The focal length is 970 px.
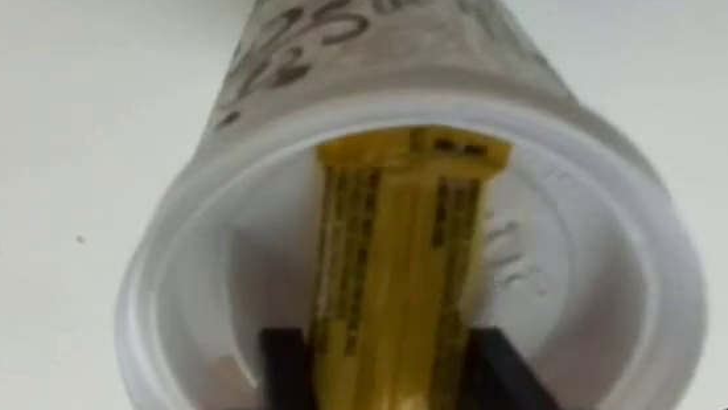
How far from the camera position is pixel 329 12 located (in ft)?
0.575

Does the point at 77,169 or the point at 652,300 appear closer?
the point at 652,300

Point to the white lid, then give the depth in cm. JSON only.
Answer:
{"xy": [575, 244], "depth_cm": 16.8}

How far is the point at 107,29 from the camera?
0.253 metres

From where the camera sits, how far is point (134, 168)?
0.276 meters

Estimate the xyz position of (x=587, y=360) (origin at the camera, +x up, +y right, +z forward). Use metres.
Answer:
(-0.027, 0.037, 0.172)

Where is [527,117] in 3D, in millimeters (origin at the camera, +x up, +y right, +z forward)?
(12, 22, 141)

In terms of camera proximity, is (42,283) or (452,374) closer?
(452,374)

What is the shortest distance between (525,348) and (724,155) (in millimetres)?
134

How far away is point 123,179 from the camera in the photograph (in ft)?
0.910

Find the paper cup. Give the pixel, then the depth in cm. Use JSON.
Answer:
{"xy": [383, 20], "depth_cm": 16.6}

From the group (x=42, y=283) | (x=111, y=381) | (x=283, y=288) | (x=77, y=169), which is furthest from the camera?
(x=111, y=381)

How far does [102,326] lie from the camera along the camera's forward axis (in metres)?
0.306

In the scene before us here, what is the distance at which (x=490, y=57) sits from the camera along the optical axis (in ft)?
0.505

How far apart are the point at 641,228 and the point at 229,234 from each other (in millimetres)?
66

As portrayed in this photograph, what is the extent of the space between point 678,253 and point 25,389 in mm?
238

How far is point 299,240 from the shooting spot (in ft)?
0.573

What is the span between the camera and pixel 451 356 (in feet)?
0.549
